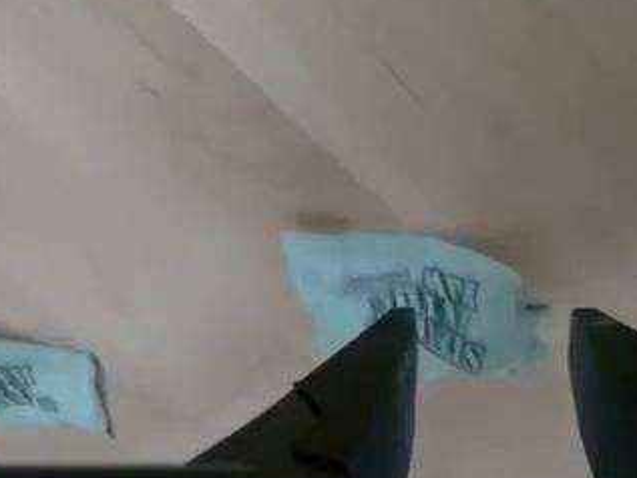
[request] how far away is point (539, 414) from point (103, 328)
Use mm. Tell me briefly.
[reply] As the crow flies, point (103, 328) to point (539, 414) is 125 millimeters.
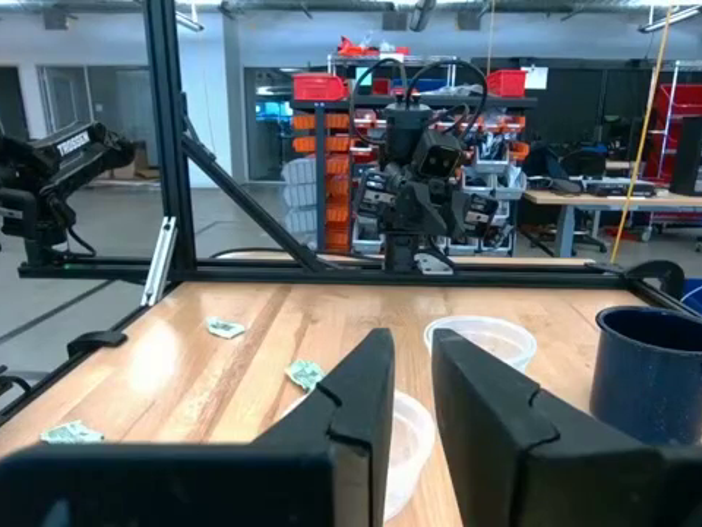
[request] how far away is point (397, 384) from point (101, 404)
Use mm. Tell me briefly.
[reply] As the crow flies, point (101, 404) to point (397, 384) is 277 millimeters.
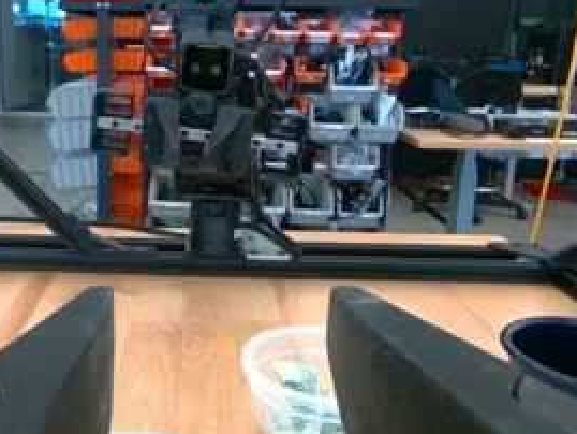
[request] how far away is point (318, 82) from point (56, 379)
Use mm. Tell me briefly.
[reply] As the crow flies, point (56, 379) to point (318, 82) is 2314 millimeters.
